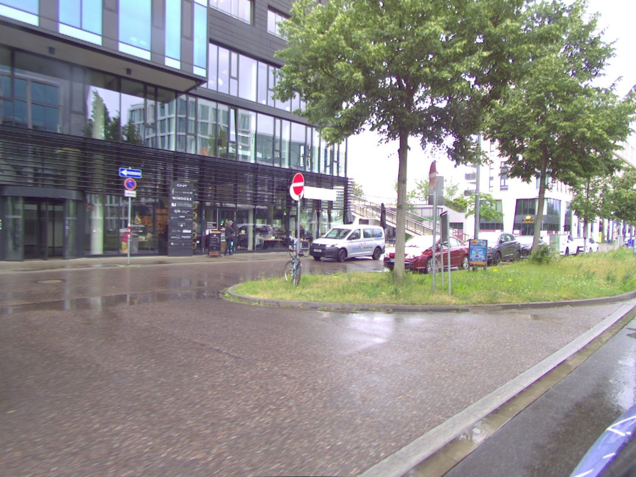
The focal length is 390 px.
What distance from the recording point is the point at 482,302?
26.5 feet

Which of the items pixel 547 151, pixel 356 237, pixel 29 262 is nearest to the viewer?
pixel 29 262

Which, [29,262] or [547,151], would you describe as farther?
[547,151]

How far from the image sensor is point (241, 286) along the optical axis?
33.3 ft

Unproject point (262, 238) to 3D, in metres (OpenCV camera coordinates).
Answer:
(-3.49, 0.01, 24.80)

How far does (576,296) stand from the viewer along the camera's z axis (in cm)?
887

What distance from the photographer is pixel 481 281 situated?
10.2 meters

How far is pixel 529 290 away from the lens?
9174 millimetres

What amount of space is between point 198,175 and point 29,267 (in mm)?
8833

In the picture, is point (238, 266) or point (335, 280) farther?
point (238, 266)

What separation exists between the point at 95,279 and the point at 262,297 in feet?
19.4

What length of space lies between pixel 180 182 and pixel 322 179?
9.94 metres

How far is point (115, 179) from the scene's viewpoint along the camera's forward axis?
17.0 m

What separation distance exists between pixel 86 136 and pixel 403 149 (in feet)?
44.5

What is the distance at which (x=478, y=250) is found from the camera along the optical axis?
17000mm

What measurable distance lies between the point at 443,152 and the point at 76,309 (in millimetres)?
9795

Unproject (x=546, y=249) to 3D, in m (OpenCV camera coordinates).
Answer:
(9.36, 0.44, 16.59)

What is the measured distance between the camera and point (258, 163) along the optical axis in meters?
26.2

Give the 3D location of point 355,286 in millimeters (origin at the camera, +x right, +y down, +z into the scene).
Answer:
(883, 1096, 9559)

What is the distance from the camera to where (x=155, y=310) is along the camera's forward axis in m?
18.9

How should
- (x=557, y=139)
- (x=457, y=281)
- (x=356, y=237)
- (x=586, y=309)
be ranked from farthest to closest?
(x=356, y=237)
(x=557, y=139)
(x=457, y=281)
(x=586, y=309)

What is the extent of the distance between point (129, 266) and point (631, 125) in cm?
2052

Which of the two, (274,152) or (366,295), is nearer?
(366,295)
